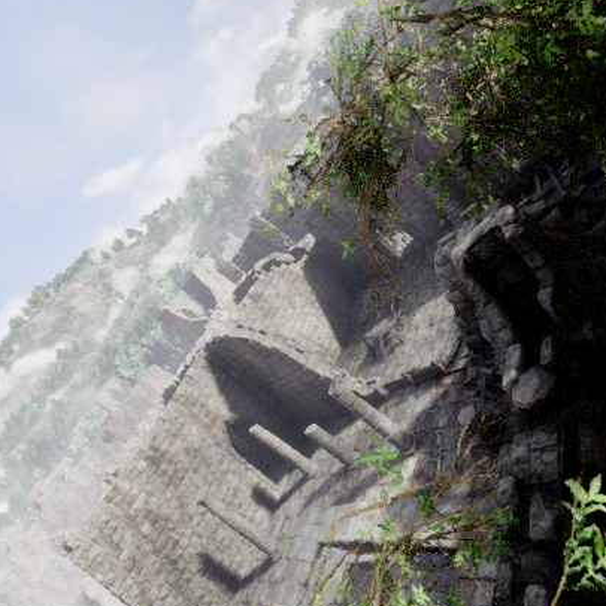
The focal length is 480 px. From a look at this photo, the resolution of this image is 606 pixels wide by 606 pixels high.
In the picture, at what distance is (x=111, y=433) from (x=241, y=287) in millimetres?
41119

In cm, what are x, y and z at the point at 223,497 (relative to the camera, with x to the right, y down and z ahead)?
(-377, 881, 2290)

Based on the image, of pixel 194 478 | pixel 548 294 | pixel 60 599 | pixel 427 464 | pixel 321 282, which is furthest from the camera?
pixel 60 599

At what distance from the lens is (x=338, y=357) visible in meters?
28.9

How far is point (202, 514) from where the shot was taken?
2220cm

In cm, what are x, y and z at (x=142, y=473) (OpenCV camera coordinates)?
(-717, 747, 2161)

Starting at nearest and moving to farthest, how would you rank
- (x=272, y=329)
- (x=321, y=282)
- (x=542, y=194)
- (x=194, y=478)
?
(x=542, y=194) < (x=194, y=478) < (x=272, y=329) < (x=321, y=282)

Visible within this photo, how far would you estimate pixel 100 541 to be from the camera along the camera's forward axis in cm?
1956

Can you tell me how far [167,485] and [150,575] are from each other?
3.31 m

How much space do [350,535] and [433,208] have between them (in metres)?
15.5

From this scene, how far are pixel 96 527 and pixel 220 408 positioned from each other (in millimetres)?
7297

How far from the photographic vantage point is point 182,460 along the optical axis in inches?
892

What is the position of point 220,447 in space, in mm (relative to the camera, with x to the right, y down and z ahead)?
(-4077, 6817, 23697)

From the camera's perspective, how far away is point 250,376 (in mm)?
24916

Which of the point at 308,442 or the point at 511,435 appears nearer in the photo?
the point at 511,435

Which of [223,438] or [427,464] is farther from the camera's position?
[223,438]

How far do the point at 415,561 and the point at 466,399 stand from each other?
4.82 m

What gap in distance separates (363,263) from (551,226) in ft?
58.4

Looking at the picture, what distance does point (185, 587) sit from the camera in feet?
68.6

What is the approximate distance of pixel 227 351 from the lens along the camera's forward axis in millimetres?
24015

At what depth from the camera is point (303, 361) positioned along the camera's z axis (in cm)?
2160

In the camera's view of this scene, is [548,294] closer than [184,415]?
Yes

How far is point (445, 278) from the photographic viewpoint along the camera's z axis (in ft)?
46.7
